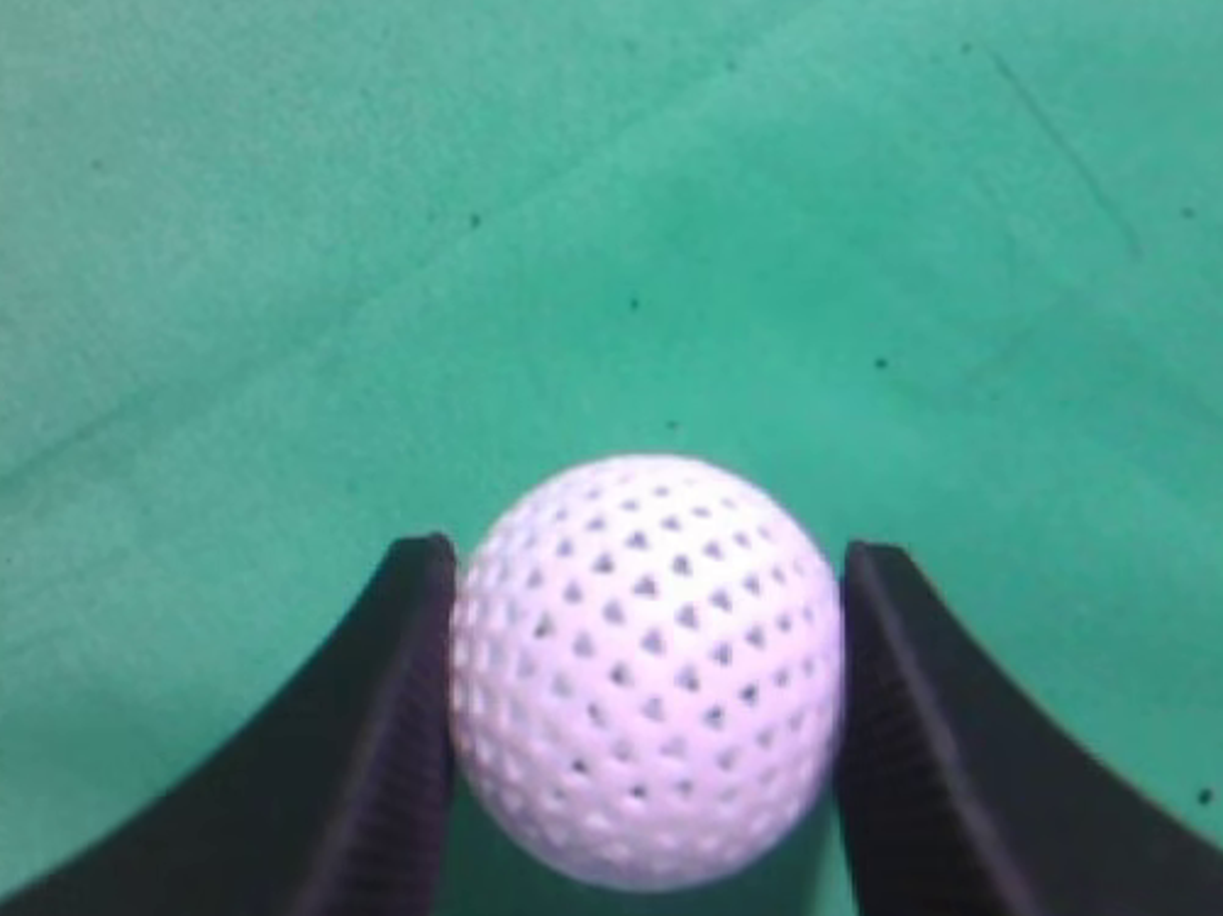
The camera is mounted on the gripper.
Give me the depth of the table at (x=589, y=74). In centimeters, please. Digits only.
14.3

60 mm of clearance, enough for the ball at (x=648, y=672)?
yes

